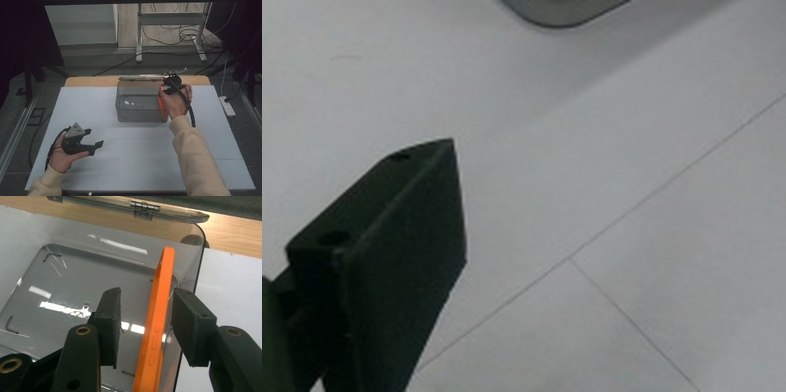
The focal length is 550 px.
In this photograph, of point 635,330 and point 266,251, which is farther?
point 266,251

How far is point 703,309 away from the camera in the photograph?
0.163 meters

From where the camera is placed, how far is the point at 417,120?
0.213 m

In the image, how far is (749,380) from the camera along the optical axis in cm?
14.9

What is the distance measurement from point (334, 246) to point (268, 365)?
1.7cm

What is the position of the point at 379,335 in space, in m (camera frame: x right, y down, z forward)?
(-0.020, 0.020, 0.082)

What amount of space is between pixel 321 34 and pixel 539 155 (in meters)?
0.107

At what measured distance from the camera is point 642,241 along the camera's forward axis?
0.585ft

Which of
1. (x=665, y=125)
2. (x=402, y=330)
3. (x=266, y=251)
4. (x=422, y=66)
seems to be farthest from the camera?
(x=422, y=66)

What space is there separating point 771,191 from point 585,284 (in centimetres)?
7.8

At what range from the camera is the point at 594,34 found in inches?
9.34

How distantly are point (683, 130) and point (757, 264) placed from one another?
0.061 meters

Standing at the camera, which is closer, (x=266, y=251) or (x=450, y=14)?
(x=266, y=251)

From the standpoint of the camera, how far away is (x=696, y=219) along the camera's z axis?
7.18 inches

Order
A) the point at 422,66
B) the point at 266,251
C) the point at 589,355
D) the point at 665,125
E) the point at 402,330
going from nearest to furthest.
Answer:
1. the point at 402,330
2. the point at 589,355
3. the point at 266,251
4. the point at 665,125
5. the point at 422,66

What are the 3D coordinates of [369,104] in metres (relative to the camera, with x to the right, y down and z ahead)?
(-0.056, -0.033, 0.218)

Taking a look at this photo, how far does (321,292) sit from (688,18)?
0.212 m

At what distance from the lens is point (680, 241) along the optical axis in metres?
0.178

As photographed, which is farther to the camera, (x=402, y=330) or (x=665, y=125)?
(x=665, y=125)

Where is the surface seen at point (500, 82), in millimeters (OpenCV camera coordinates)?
(-8, -44, 223)

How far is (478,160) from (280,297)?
0.403ft

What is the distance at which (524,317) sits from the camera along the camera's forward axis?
0.166 m

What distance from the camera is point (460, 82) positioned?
224mm
